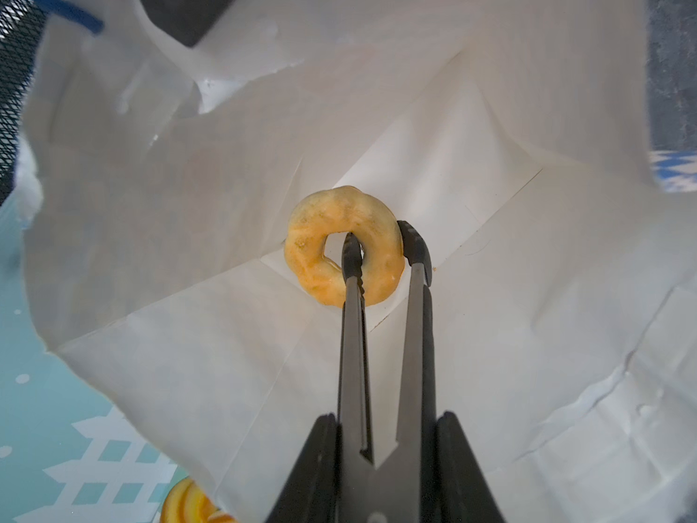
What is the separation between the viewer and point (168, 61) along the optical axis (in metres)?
0.12

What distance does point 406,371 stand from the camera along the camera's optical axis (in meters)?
0.09

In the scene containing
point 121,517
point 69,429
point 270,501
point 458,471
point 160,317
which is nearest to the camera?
point 458,471

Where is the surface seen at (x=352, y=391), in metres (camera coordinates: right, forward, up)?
(0.002, 0.096, -0.036)

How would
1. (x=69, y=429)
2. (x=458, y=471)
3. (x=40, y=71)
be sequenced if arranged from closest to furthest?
1. (x=458, y=471)
2. (x=40, y=71)
3. (x=69, y=429)

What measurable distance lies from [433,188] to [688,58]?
28.2 cm

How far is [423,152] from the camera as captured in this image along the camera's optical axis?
0.32 meters

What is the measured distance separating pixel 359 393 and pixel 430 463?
0.088ft

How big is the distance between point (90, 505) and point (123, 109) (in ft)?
2.12

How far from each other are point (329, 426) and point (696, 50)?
46.7cm

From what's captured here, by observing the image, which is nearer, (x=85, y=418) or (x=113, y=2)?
(x=113, y=2)

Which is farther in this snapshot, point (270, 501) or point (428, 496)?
point (270, 501)

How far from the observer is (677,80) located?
10.75 inches

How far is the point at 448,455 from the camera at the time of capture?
0.07 m

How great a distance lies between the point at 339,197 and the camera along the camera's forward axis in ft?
0.50

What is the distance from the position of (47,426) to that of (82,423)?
0.04 meters

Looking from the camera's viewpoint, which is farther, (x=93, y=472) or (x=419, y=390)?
(x=93, y=472)

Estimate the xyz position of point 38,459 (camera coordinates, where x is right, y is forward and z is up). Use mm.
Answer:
(-415, 487, -250)

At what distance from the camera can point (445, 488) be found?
70 mm

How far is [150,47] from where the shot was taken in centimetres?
11.4

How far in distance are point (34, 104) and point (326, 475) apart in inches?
5.14

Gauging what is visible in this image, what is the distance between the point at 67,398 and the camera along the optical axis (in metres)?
0.49

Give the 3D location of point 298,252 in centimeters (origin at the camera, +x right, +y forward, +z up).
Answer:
(-2.3, 15.8, 0.4)
